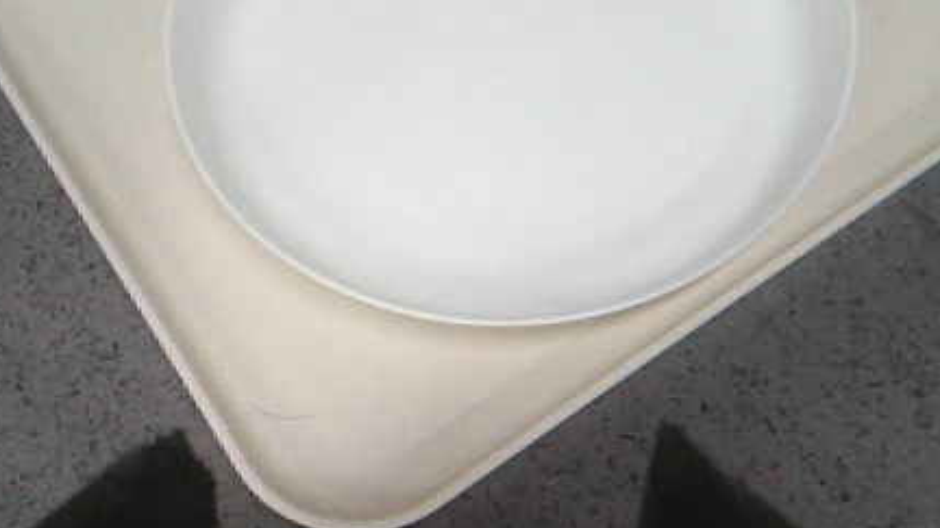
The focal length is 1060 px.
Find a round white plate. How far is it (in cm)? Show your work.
Location: (510, 61)
Edges: (168, 65), (851, 65)
Span in the image = 851 - 168 = 683 px
Actual span ≈ 18.2 cm
Distance = focal length × actual span / span in the image = 1060 × 18.2 / 683 = 28.2 cm
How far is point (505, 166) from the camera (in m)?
0.289
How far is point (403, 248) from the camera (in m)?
0.280
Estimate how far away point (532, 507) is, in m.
0.252
